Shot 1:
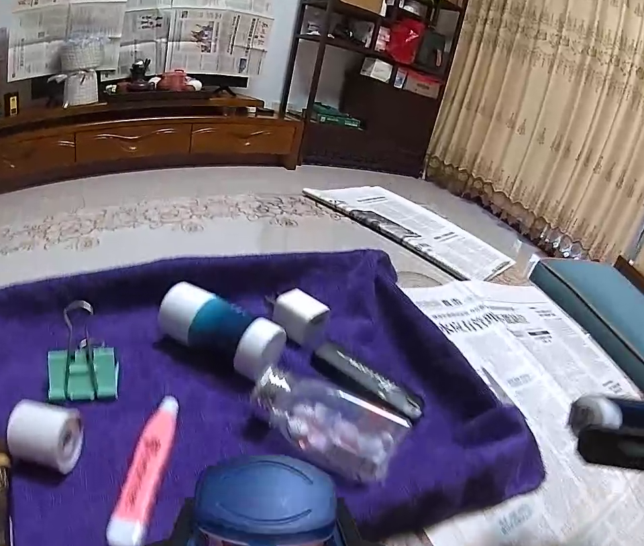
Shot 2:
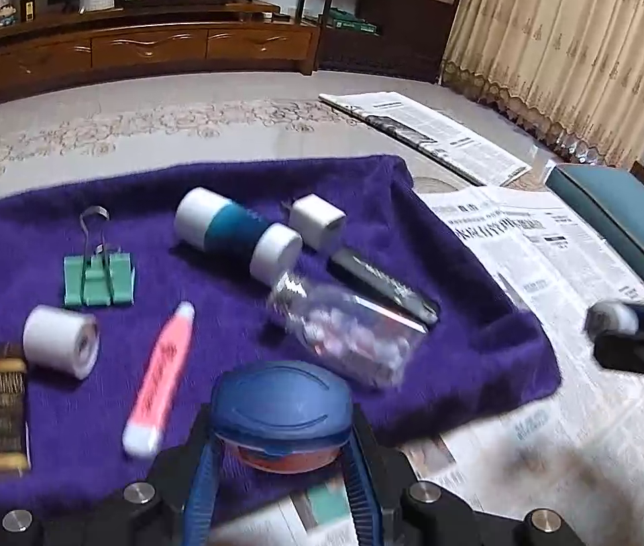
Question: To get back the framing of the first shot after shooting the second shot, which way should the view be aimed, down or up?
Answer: up

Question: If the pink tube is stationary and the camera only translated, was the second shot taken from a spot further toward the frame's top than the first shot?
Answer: no

